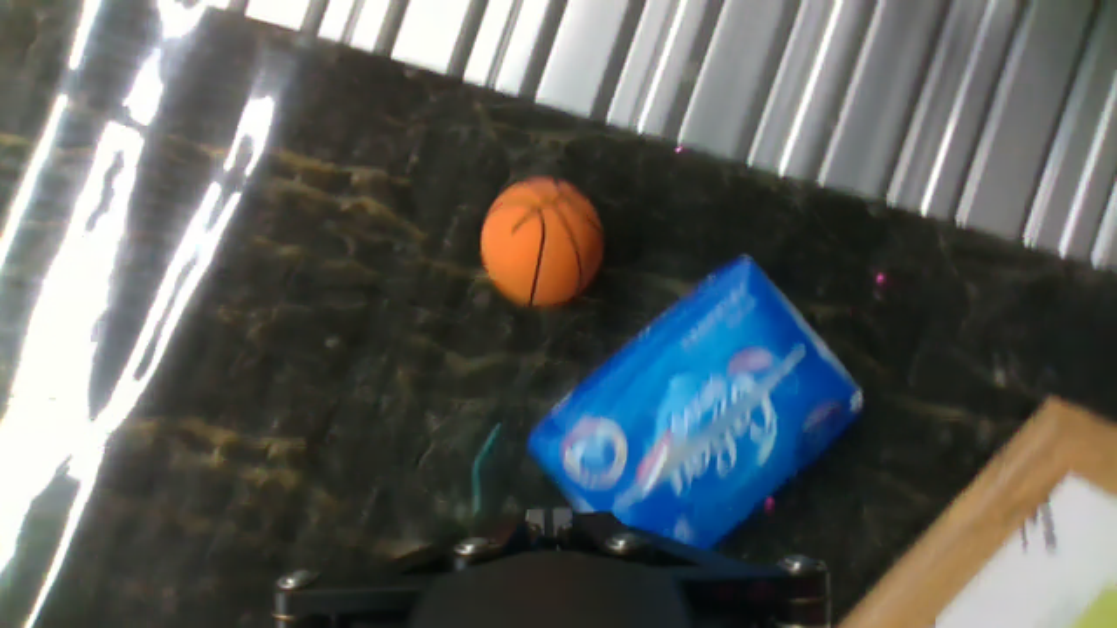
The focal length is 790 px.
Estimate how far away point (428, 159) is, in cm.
41.8
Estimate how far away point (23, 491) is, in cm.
40.7
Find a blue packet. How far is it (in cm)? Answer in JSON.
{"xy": [716, 407], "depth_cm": 36.8}
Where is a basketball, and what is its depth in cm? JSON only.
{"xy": [541, 232], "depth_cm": 36.2}
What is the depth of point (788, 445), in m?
0.373
